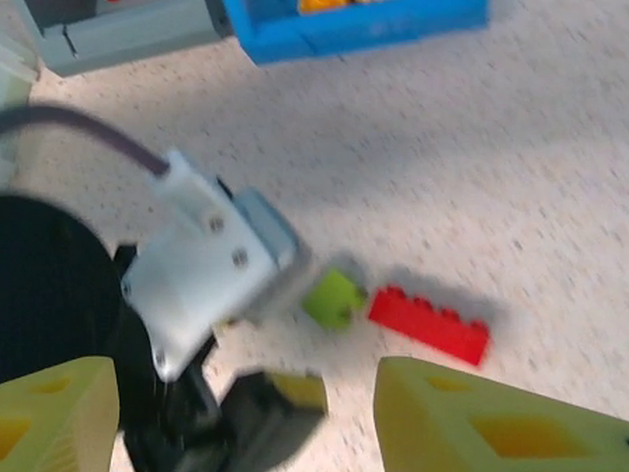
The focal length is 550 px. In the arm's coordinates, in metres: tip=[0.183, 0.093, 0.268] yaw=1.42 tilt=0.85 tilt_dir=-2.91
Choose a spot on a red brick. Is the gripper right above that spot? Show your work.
Red brick: at (428, 326)
Spot straight below the gripper: (418, 362)
Gap right in the picture ≈ 0.010 m
Gap up in the picture ≈ 0.019 m
Picture right, in the arm's axes = (cos(yaw), sin(yaw)) = (cos(1.42), sin(1.42)) = (0.150, 0.989)
Picture up, in the arm's axes = (-sin(yaw), cos(yaw)) = (-0.989, 0.150)
Move = gap right × picture right + gap up × picture up = 0.010 × (0.150, 0.989) + 0.019 × (-0.989, 0.150) = (-0.017, 0.013) m
Goal = tip + move = (0.183, 0.093) + (-0.017, 0.013) = (0.166, 0.106) m
Distance to move = √((-0.017)² + 0.013²) = 0.021 m
Lined up (within 0.02 m)? 0.021 ≥ 0.02, so no
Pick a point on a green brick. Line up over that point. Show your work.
Green brick: at (333, 298)
Spot straight below the gripper: (418, 362)
Gap right in the picture ≈ -0.041 m
Gap up in the picture ≈ 0.036 m
Picture right, in the arm's axes = (cos(yaw), sin(yaw)) = (cos(1.42), sin(1.42)) = (0.150, 0.989)
Picture up, in the arm's axes = (-sin(yaw), cos(yaw)) = (-0.989, 0.150)
Move = gap right × picture right + gap up × picture up = -0.041 × (0.150, 0.989) + 0.036 × (-0.989, 0.150) = (-0.042, -0.035) m
Goal = tip + move = (0.183, 0.093) + (-0.042, -0.035) = (0.141, 0.058) m
Distance to move = √((-0.042)² + (-0.035)²) = 0.055 m
Lined up already (within 0.02 m)? 0.055 ≥ 0.02, so no
